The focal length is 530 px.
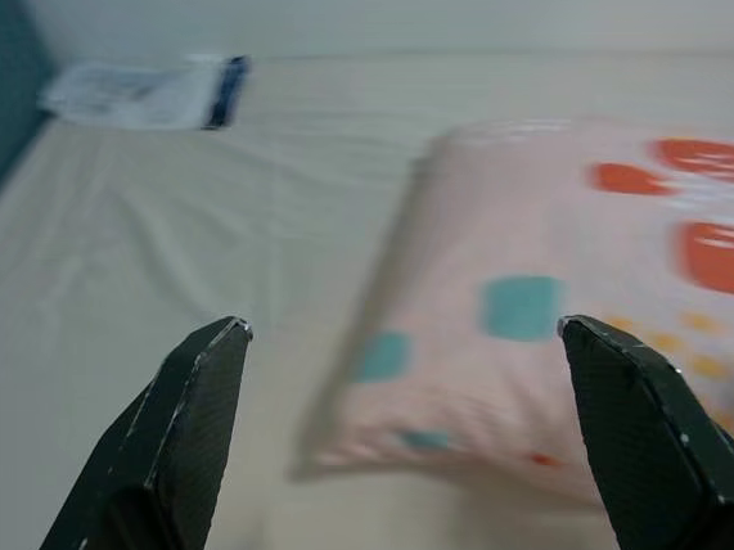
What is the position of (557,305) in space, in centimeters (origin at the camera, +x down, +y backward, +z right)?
(2.0, -34.3, 12.5)

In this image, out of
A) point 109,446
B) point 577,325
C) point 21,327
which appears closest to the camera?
point 109,446

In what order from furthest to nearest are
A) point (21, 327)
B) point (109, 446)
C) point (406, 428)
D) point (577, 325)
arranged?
point (21, 327), point (406, 428), point (577, 325), point (109, 446)

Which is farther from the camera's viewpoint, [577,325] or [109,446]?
[577,325]

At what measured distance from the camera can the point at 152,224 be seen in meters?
0.685

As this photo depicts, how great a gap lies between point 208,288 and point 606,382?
0.551 metres

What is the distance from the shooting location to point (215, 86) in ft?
2.894

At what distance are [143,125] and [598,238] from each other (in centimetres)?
73.2

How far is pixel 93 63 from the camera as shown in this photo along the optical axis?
927mm

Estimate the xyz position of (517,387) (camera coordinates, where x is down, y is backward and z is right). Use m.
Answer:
(0.071, -0.331, 0.095)

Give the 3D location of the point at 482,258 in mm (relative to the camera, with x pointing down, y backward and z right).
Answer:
(-12, -378, 83)

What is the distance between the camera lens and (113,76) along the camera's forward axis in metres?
0.912

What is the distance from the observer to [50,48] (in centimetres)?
89.3

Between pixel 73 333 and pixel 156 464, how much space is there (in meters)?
0.572

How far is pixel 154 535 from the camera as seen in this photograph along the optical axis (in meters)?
0.070

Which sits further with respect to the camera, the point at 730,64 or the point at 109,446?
the point at 730,64

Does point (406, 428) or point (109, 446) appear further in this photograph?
point (406, 428)

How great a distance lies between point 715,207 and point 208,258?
0.510m

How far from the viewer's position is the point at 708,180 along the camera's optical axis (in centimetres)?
40.7

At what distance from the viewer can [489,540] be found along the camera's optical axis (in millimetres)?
375

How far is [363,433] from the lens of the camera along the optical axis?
0.345 meters

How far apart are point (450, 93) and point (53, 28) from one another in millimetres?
673

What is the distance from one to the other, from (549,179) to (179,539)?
0.401 metres
